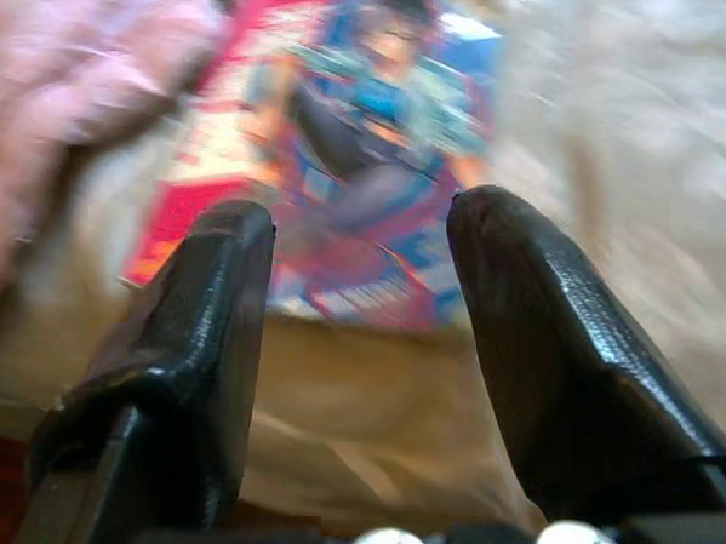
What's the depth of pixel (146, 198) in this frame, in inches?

8.9 inches from the camera.

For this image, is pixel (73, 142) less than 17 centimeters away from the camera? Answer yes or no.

No

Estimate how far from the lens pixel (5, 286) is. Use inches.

Maybe 8.4 inches.

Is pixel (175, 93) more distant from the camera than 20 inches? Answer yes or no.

No

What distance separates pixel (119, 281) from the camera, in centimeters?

That's 21.3 centimeters.

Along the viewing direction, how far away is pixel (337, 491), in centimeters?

Approximately 21.6 centimeters.

